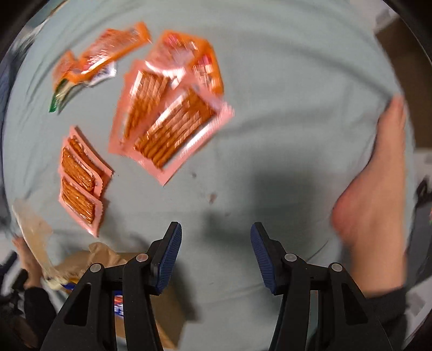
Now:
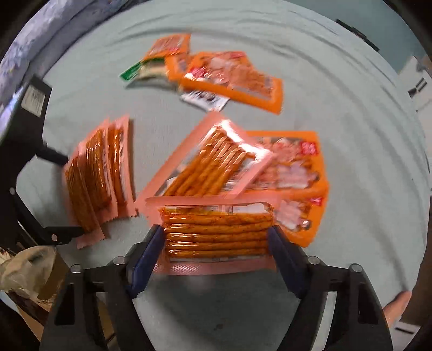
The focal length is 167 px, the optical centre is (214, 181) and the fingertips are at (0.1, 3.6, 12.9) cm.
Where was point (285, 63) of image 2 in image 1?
[139, 9]
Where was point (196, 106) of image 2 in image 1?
[102, 81]
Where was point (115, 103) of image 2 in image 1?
[60, 127]
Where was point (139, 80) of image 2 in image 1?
[62, 102]
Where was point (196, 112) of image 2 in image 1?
[105, 83]
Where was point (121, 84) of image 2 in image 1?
[54, 114]
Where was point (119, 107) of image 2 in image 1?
[64, 127]
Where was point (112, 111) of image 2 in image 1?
[63, 133]
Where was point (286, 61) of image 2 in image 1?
[139, 8]
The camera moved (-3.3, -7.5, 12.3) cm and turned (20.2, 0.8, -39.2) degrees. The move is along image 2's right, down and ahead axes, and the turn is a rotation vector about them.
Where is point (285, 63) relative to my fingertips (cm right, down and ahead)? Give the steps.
In image 1: (139, 9)
Lens distortion: too large to triangulate
Depth by eye ≈ 17.3 cm
Right of the camera ≈ 9.9 cm
Down from the camera ≈ -16.3 cm
Offset = (right, down, depth) - fingertips = (9.9, -16.3, 17.3) - (0.1, 3.6, 12.9) = (9.8, -19.9, 4.4) cm
Between the fingers? no
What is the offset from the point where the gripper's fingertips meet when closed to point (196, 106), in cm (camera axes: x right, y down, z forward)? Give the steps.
In image 1: (102, 81)
Lens distortion: too large to triangulate
Depth by eye ≈ 15.7 cm
Right of the camera ≈ -1.8 cm
Down from the camera ≈ -7.6 cm
Offset = (right, down, depth) - fingertips = (-1.8, -7.6, 15.7) - (0.1, 3.6, 12.9) = (-1.9, -11.2, 2.8) cm
Between the fingers? no
